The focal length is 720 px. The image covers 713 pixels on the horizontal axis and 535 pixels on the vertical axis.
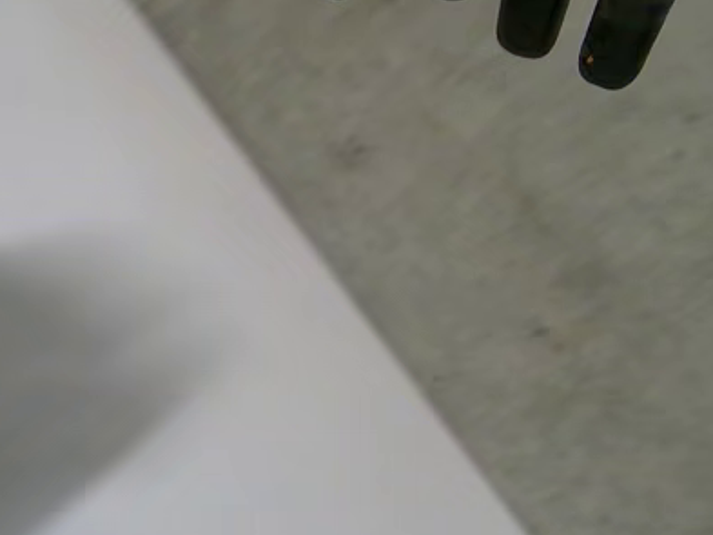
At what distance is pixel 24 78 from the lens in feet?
1.158

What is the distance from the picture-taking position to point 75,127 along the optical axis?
368mm

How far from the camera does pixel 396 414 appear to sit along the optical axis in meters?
0.513

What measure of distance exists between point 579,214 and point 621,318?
8.5 centimetres

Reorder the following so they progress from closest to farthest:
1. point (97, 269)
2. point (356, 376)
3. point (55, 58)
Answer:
point (97, 269)
point (55, 58)
point (356, 376)

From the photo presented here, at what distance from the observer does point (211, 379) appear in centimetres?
33.6

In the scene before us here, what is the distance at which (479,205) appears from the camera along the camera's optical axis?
0.561 metres

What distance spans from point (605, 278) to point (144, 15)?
42.6 cm

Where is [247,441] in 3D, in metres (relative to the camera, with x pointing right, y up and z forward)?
(-0.051, -0.081, 0.332)

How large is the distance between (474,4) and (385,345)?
0.275m

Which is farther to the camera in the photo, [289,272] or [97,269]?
[289,272]

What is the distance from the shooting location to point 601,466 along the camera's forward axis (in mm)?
582

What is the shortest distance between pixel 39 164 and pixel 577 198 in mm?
385

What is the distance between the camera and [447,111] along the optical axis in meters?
0.552

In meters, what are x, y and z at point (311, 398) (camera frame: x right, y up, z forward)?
(-0.026, -0.074, 0.408)

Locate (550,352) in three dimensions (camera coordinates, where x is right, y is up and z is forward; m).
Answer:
(0.151, -0.066, 0.572)

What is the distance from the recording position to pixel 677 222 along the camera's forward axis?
21.15 inches

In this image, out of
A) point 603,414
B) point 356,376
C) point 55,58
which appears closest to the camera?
point 55,58

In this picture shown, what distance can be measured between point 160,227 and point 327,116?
23.1 cm

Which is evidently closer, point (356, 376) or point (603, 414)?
point (356, 376)

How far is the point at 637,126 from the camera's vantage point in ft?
1.737

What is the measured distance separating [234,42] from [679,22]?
1.090 feet
